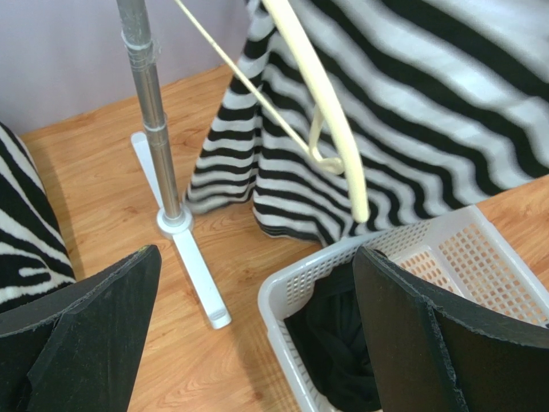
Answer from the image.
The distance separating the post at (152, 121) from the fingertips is 27.4 cm.
